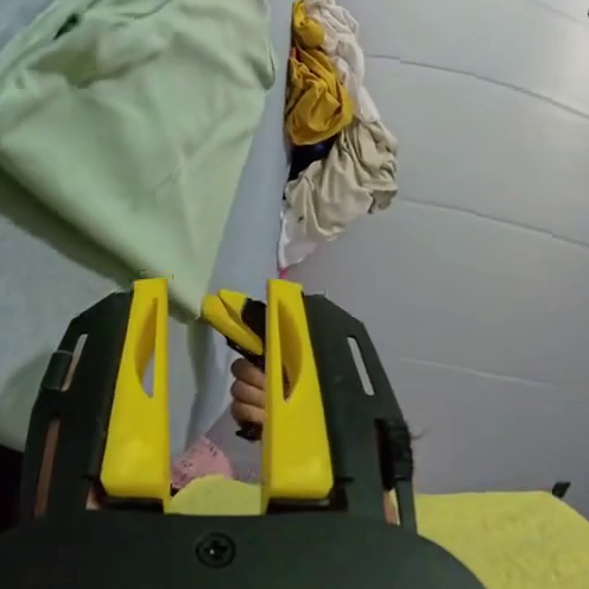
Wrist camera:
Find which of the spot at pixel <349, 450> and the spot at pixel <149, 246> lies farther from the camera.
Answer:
The spot at pixel <149, 246>
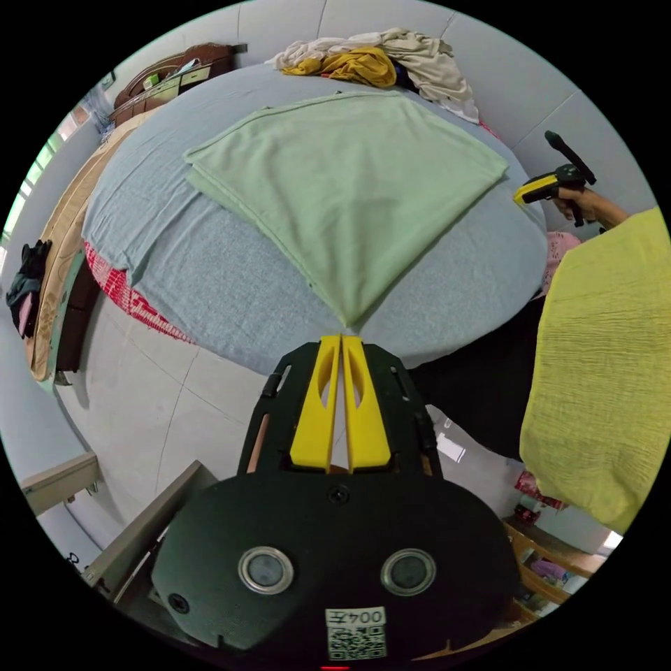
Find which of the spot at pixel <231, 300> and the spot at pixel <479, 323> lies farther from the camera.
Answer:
The spot at pixel <479, 323>
